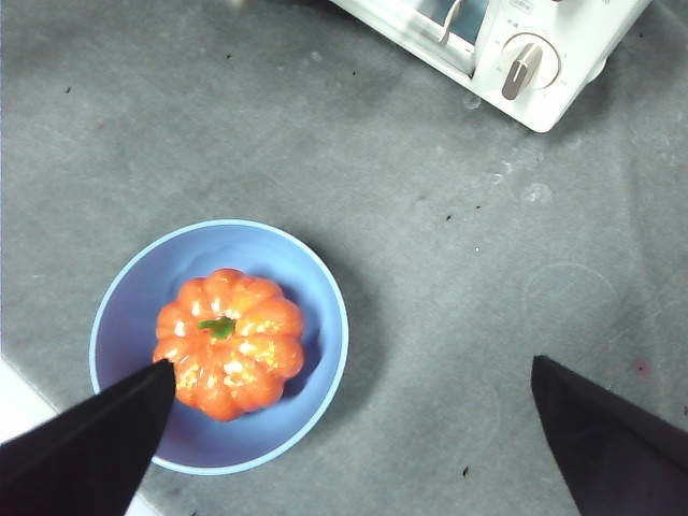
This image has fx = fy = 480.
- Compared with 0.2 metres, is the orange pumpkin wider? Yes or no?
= No
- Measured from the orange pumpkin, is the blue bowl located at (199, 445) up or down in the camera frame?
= down
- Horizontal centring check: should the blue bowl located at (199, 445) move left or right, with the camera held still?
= right
